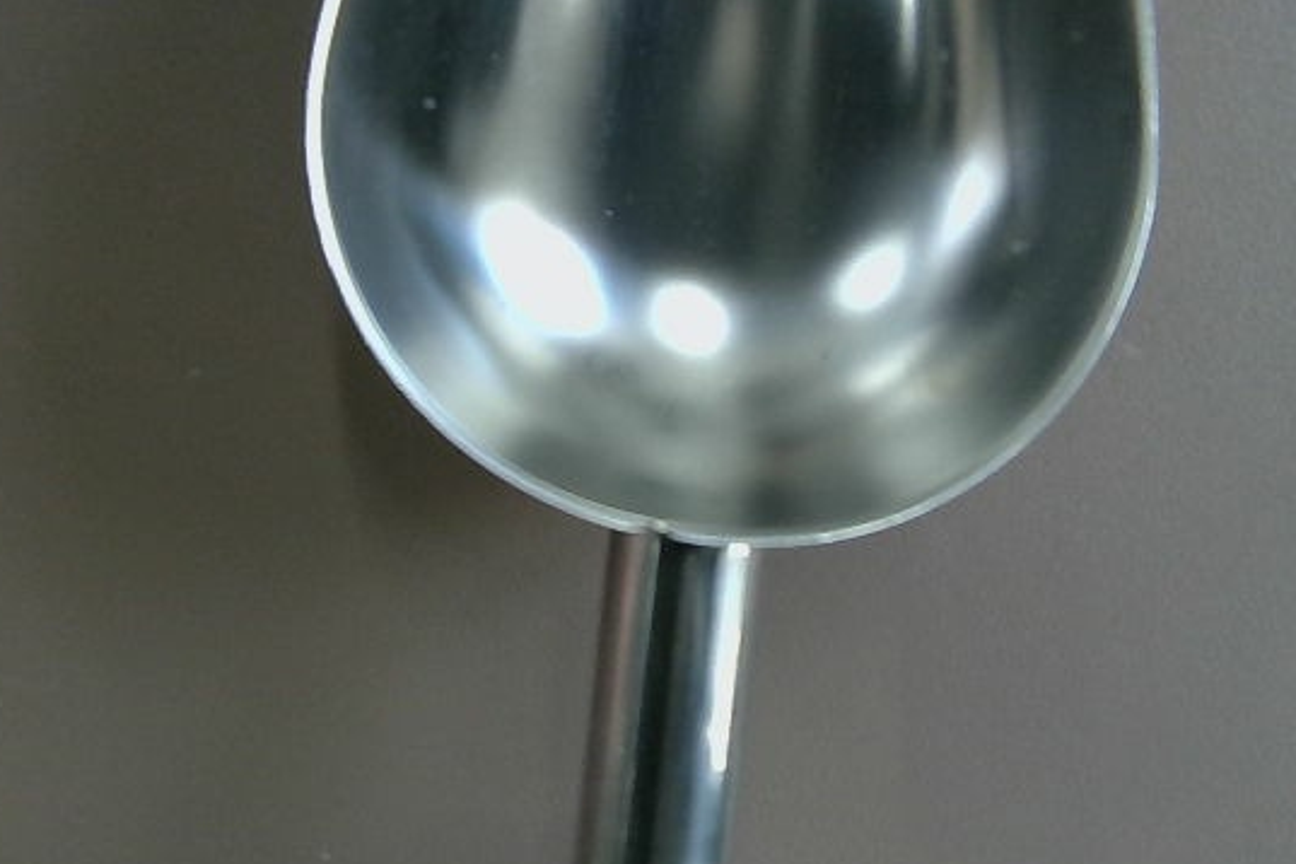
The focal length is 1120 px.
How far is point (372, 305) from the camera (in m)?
0.121
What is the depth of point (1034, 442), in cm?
17.6
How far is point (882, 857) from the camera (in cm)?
18.3
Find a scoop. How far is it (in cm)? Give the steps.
Position in the image: (734, 80)
Endpoints: (358, 320), (1113, 320)
Size in the image = 1113 - 358 = 755 px
True size: about 8.4 cm
Depth = focal length * true size / size in the image = 1120 * 8.4 / 755 = 12.5 cm
